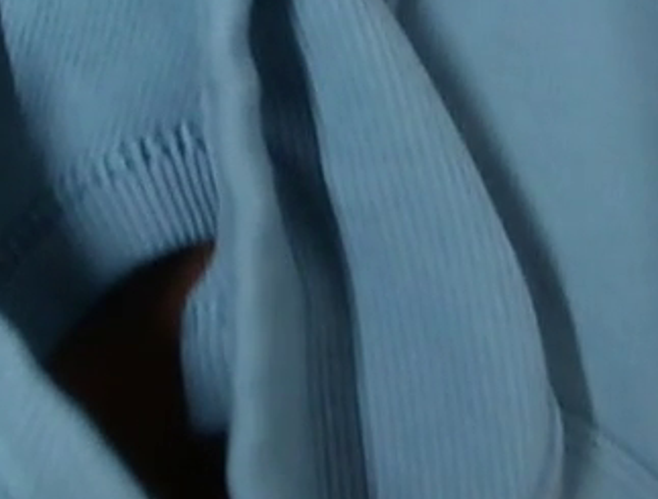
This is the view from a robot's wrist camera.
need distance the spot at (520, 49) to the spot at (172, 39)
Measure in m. 0.054 meters
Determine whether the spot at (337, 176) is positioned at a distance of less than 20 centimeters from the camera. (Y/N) Y
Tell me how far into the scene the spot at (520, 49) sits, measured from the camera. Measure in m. 0.131 meters
